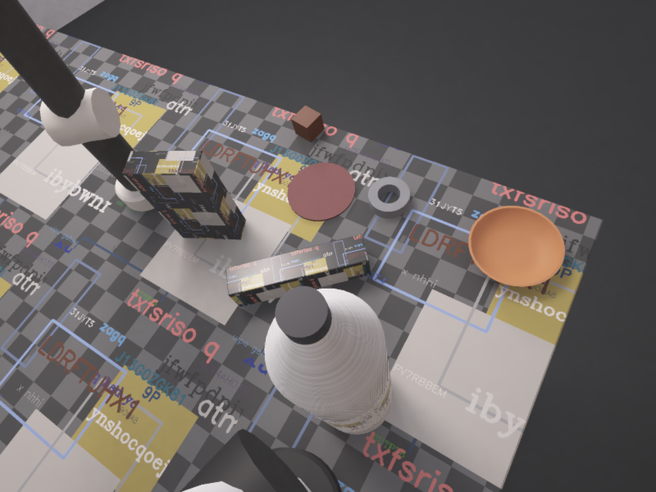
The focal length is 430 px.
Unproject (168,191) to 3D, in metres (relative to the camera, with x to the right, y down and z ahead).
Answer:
(-0.197, -0.067, 0.536)

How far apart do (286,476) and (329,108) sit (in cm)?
158.3

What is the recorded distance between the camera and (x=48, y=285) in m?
0.654

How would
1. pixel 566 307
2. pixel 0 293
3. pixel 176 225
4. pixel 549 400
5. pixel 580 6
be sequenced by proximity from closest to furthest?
pixel 566 307 → pixel 176 225 → pixel 0 293 → pixel 549 400 → pixel 580 6

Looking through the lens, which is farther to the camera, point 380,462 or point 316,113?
point 316,113

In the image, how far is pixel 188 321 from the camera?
1.943 ft

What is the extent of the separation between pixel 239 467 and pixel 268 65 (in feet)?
6.187

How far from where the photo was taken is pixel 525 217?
1.863 ft

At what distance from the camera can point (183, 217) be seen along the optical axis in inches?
23.43

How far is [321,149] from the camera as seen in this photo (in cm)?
69.2

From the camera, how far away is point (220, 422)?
0.525m

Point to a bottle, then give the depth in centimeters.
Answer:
[330,357], 26.4 centimeters

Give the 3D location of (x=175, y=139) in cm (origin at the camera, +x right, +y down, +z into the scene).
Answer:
(-26.5, -18.4, 75.2)

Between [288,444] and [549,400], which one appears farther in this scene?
[549,400]

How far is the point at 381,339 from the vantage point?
302 mm

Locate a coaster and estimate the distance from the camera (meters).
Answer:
[321, 192], 0.650 meters

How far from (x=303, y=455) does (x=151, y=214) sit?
0.434 meters

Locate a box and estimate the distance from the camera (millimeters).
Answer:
(186, 193), 535 millimeters

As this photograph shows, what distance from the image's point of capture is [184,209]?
0.574 metres

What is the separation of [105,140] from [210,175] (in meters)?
0.165
